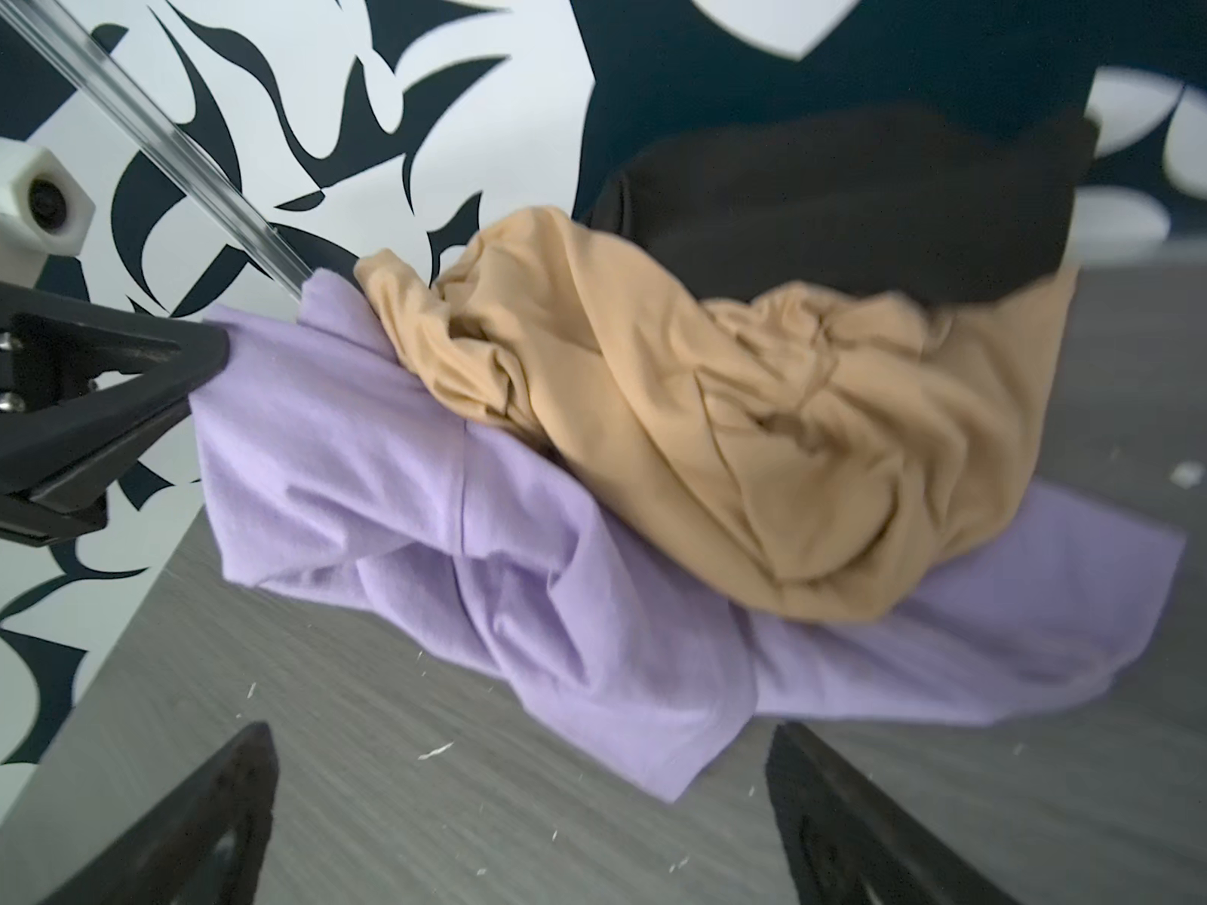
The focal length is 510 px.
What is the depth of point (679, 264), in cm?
26.3
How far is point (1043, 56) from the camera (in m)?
0.23
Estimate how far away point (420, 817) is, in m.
0.28
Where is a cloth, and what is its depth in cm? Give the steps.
Position in the image: (808, 435)
Opposite edges: (424, 383), (1036, 457)
Apparent size = √((1036 - 424)² + (457 - 383)²) = 616 px
Physical size ≈ 24.7 cm
Distance = focal length × physical size / apparent size = 510 × 24.7 / 616 = 20.4 cm
